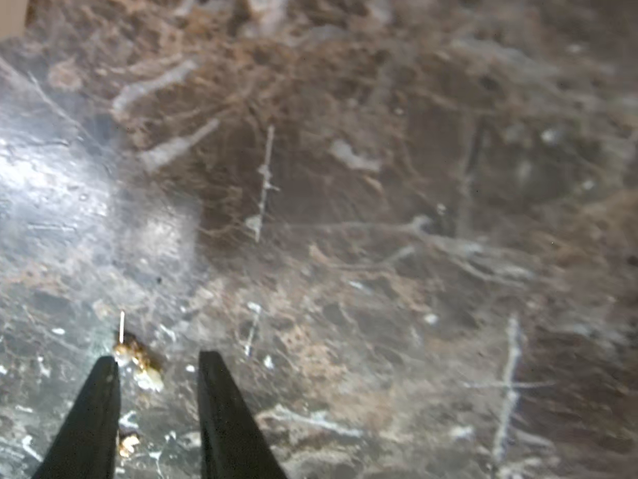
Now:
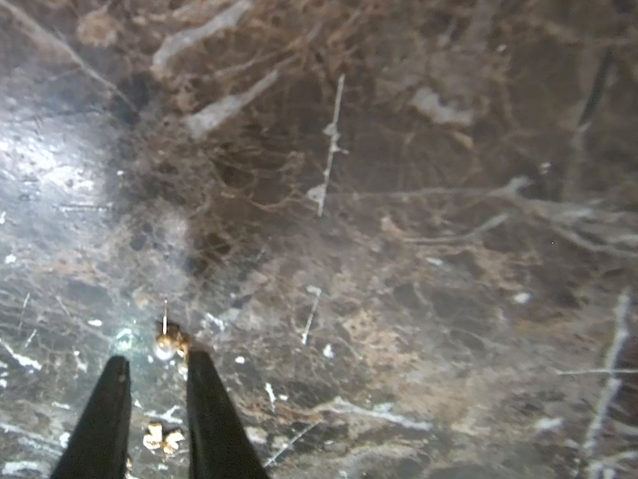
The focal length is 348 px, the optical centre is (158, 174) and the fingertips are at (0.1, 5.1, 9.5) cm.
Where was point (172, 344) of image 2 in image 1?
[128, 353]
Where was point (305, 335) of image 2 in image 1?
[247, 347]
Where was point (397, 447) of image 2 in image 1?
[333, 452]
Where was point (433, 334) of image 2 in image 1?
[358, 349]
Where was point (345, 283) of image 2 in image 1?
[281, 301]
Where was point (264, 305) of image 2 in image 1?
[211, 319]
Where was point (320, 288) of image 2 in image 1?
[259, 305]
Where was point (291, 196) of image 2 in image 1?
[232, 223]
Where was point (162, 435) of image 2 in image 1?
[119, 439]
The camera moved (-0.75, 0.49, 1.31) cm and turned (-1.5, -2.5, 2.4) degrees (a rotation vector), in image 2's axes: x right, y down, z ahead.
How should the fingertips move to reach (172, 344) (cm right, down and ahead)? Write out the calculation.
In image 1: (128, 353)
Lens distortion: small
With the camera's turn undone = (128, 353) rotated by (1.5, 2.5, -2.4) degrees = (151, 342)
Shift in x = 151 - 172 = -21 px
Pixels from centre = 151 - 158 = -7 px
Depth = (focal length * move right - pixels from centre * move ahead) / shift = (348 * (-0.75) - (-7) * 1.31) / (-21) = (-261 - (-9.17)) / (-21) = -251.83 / (-21) = 12.0 cm
Right of the camera ~ 0.5 cm
Down from the camera ~ 5.5 cm
From the fingertips = (right, down, depth) - fingertips = (0.5, 5.5, 12.0) - (0.1, 5.1, 9.5) = (0.4, 0.4, 2.5) cm
If I closed now, would that point be between the fingertips? no
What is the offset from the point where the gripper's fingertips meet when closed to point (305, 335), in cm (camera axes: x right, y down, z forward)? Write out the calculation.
In image 1: (247, 347)
Lens distortion: small
With the camera's turn undone = (247, 347) rotated by (1.5, 2.5, -2.4) degrees = (269, 334)
Shift in x = 269 - 305 = -36 px
Pixels from centre = 269 - 158 = 111 px
Depth = (focal length * move right - pixels from centre * move ahead) / shift = (348 * (-0.75) - 111 * 1.31) / (-36) = (-261 - 145.41) / (-36) = -406.41 / (-36) = 11.3 cm
Right of the camera ~ 4.8 cm
Down from the camera ~ 4.9 cm
From the fingertips = (right, down, depth) - fingertips = (4.8, 4.9, 11.3) - (0.1, 5.1, 9.5) = (4.7, -0.2, 1.8) cm
If I closed now, would that point be between the fingertips? no
